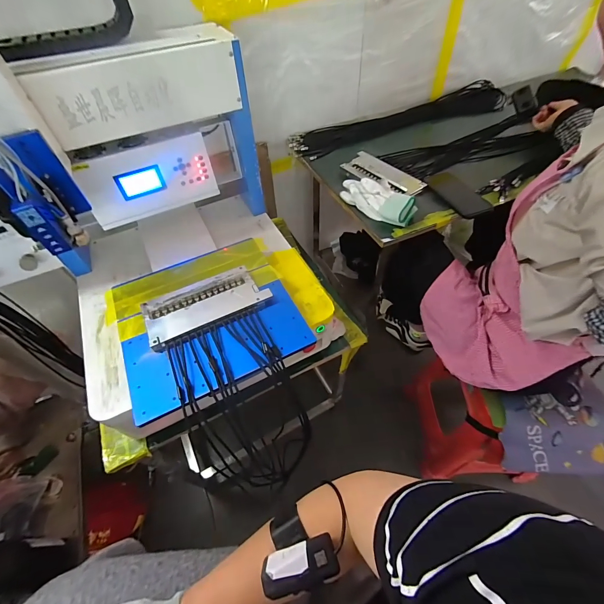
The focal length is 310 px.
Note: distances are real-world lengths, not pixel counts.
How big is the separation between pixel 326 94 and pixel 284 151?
0.193m

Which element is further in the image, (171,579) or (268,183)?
(268,183)

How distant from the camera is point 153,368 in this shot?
0.498m

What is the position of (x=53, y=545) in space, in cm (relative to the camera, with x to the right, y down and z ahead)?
(-52.6, 51.5, 64.5)

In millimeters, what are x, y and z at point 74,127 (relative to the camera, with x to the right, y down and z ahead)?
(-376, -289, 506)

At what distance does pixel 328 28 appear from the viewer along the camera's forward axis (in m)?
0.770

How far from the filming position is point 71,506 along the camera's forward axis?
30.77 inches

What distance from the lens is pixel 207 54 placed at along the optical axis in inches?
20.52

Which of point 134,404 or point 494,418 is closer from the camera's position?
point 134,404

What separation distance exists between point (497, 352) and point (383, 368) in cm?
104.8

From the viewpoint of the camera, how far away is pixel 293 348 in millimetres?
511

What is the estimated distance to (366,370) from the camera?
1682 millimetres

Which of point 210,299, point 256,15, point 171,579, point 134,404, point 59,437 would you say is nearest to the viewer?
point 171,579

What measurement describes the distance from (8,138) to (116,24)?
28.5 centimetres

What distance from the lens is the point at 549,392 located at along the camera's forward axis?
0.696m

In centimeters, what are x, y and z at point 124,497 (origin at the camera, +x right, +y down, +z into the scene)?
(-58.1, 64.1, 100.2)

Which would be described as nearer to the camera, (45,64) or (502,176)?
(45,64)

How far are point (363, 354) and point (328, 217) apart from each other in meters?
0.787

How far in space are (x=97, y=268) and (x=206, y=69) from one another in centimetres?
47.9

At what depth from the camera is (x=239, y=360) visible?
0.523 meters

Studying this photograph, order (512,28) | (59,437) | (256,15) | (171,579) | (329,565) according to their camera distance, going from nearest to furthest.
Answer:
(329,565) → (171,579) → (256,15) → (59,437) → (512,28)

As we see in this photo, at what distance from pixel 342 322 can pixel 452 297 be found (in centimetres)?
24.8

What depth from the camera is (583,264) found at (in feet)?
1.362
